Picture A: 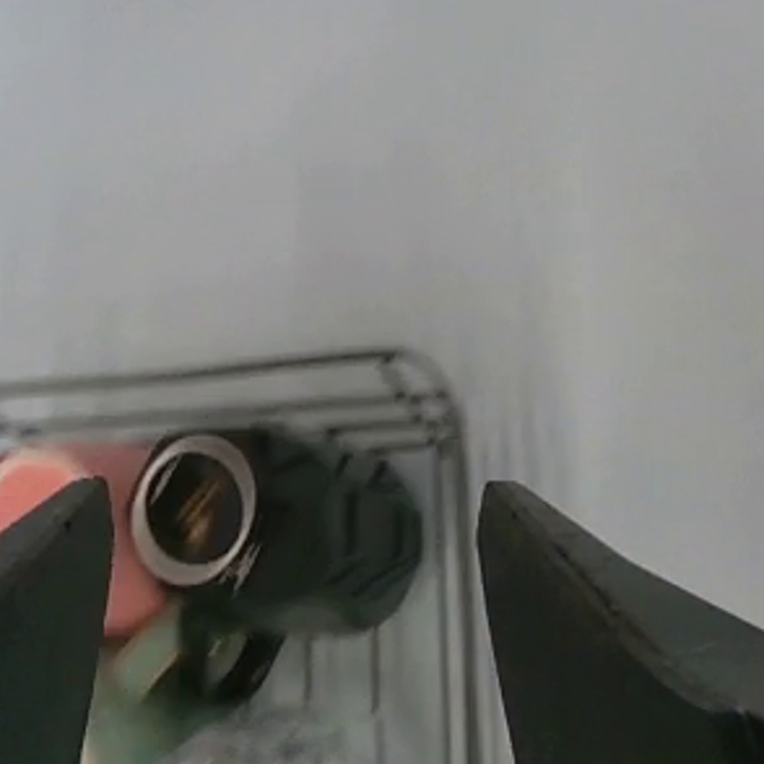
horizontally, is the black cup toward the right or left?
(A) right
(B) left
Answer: B
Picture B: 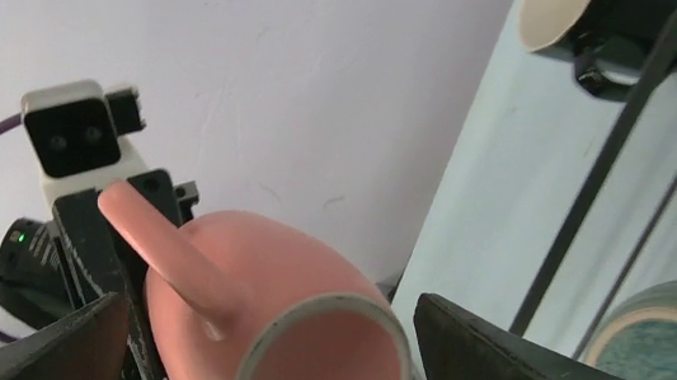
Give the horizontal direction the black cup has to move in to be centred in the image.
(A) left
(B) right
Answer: A
